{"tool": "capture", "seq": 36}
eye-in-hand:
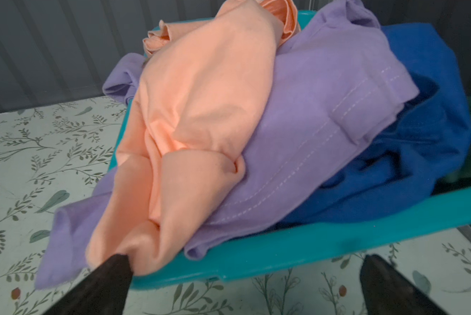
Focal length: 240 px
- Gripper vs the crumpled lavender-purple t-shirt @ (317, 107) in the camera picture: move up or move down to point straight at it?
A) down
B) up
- B)
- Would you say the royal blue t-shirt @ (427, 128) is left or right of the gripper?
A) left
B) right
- B)
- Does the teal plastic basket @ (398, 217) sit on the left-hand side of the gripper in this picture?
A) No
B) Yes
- A)
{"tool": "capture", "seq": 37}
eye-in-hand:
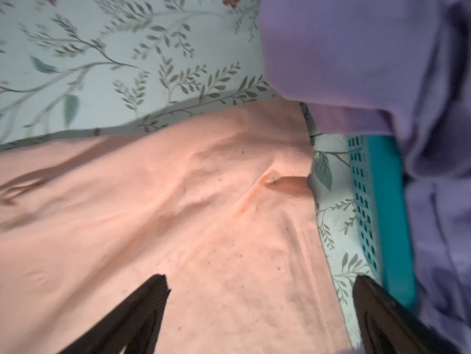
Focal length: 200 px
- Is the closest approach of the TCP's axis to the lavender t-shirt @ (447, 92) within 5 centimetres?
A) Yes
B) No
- B)
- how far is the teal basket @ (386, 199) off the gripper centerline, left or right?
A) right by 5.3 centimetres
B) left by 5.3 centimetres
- A)
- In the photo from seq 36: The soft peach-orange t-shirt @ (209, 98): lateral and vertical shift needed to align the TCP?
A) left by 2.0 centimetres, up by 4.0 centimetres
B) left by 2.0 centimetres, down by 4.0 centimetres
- A)
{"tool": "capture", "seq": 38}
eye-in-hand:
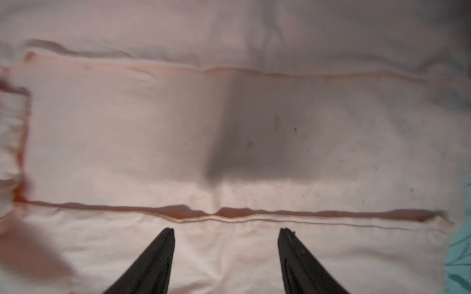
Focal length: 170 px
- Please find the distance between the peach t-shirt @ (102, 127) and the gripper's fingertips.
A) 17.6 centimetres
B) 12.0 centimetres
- B)
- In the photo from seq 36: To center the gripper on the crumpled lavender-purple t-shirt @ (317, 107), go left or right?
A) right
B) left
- A)
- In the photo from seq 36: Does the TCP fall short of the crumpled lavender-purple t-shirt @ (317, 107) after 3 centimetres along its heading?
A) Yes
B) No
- A)
